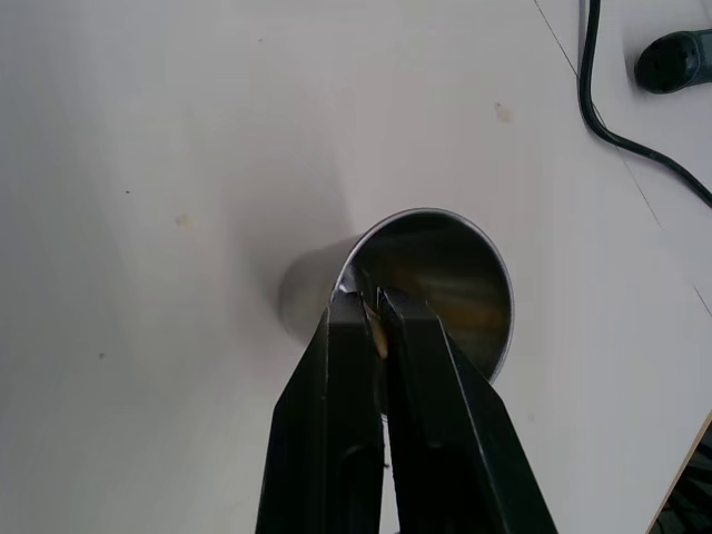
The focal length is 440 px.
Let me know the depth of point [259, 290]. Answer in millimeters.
Approximately 181 mm
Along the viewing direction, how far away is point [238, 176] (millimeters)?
Approximately 182 mm
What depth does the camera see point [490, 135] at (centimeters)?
Approximately 23.9 cm
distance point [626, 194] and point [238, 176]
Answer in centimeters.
Approximately 25.1 cm
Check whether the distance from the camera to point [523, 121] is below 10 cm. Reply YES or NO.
NO
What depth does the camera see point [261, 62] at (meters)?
Approximately 0.188 m
